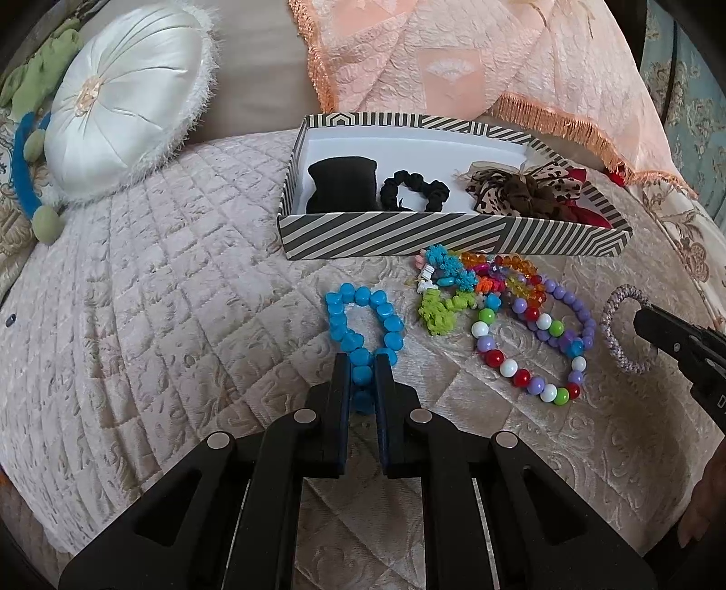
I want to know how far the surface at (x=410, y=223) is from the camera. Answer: 16.1 cm
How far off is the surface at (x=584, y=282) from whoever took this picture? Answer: 17.7 cm
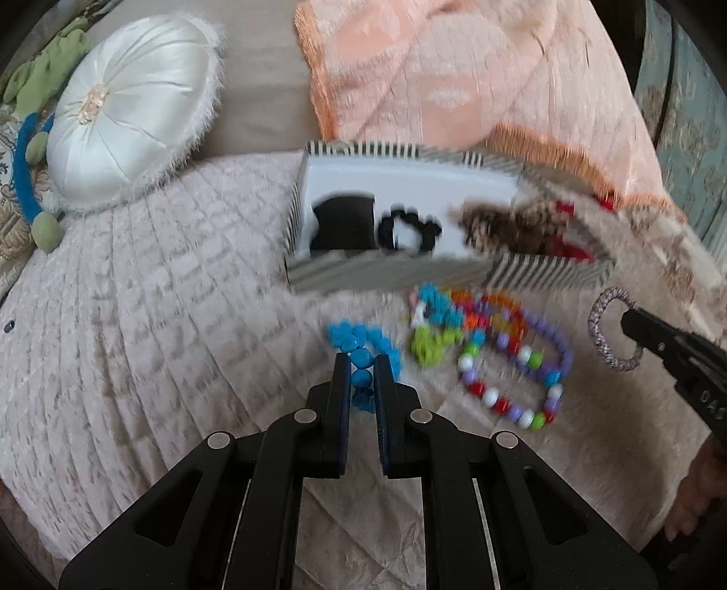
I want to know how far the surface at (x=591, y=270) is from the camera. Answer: 20.4 cm
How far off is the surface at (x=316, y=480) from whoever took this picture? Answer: 11.4 cm
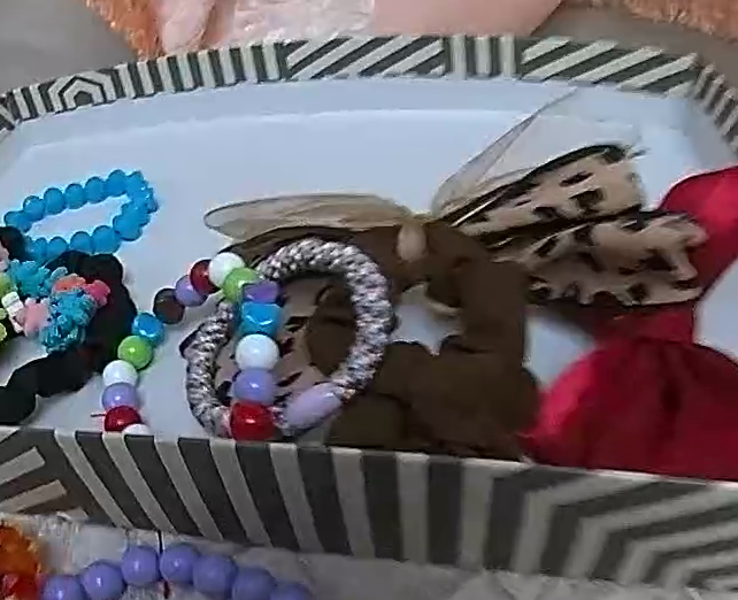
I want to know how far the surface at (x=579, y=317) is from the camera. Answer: 19.1 cm
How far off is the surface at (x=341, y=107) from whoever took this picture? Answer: 31.4 cm
